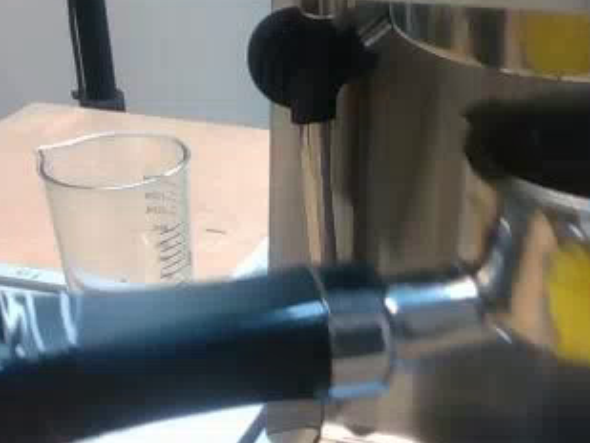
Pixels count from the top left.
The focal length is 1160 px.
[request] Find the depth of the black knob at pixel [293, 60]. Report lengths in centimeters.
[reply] ~30.3 cm.
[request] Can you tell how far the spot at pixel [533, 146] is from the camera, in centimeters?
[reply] ~23.0 cm.
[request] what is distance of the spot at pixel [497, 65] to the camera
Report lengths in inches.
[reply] ~7.9 in.
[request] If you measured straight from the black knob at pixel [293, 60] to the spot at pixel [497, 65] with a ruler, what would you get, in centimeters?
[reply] ~10.9 cm.
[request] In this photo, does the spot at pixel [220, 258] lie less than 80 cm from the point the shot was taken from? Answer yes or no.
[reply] Yes.
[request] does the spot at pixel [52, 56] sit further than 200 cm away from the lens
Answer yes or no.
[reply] No.
